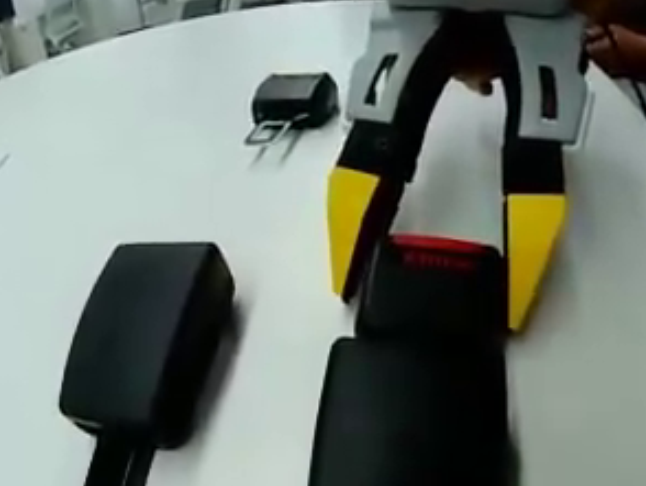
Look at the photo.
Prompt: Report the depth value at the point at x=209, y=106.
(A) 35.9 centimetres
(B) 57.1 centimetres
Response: A

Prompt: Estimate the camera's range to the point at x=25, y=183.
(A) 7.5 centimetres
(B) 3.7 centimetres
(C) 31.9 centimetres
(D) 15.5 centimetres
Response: C

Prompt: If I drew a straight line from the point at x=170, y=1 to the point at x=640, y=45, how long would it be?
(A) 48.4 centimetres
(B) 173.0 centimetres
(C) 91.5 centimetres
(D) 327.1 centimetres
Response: D

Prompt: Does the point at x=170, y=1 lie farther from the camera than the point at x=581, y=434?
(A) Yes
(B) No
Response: A

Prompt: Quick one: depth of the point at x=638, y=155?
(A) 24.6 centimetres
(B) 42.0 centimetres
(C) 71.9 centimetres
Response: A

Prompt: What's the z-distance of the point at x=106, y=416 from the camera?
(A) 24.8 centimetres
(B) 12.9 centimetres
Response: B

